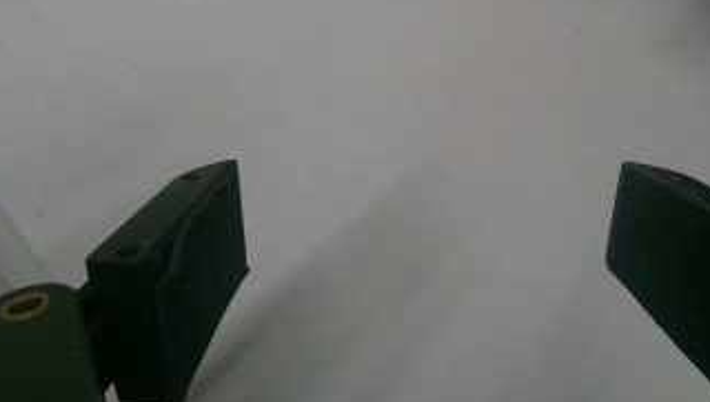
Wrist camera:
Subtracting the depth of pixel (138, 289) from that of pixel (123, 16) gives eleven centimetres.
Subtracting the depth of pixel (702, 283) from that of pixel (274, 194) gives seven centimetres.
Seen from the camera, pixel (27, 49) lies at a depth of sixteen centimetres.
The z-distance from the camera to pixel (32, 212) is thirteen centimetres.
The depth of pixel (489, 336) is fourteen centimetres.
